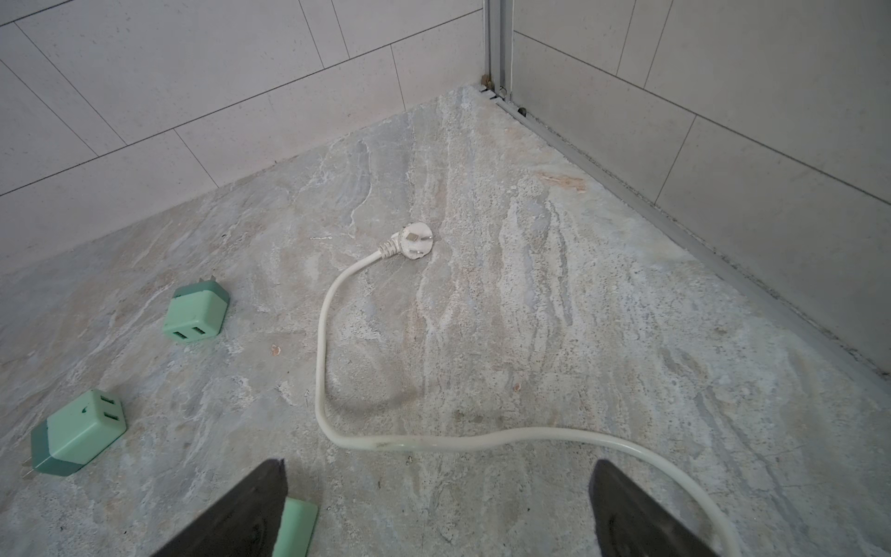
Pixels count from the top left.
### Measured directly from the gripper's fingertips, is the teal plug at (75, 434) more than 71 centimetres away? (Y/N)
N

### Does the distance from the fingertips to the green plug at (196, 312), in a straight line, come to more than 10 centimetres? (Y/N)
Y

